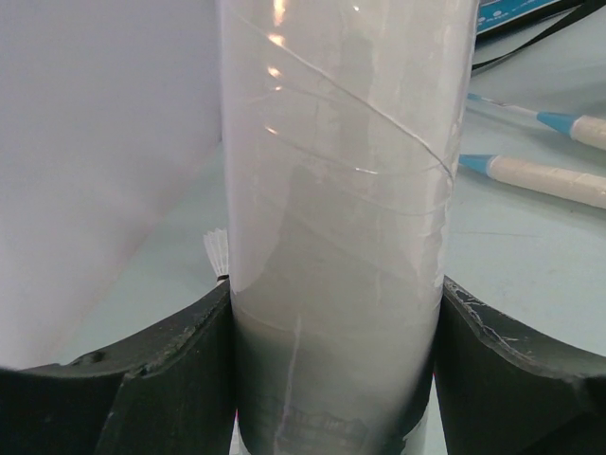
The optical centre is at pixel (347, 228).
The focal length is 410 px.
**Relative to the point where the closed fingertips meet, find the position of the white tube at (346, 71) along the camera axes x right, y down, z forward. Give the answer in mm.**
2, -46, -75

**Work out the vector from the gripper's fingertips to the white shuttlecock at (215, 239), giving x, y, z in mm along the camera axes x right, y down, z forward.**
-156, -5, 339

